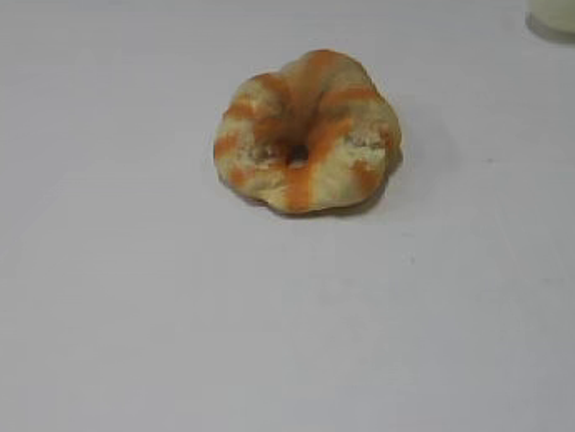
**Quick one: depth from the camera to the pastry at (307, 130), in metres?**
0.451 metres

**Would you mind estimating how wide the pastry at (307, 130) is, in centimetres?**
9.7 centimetres

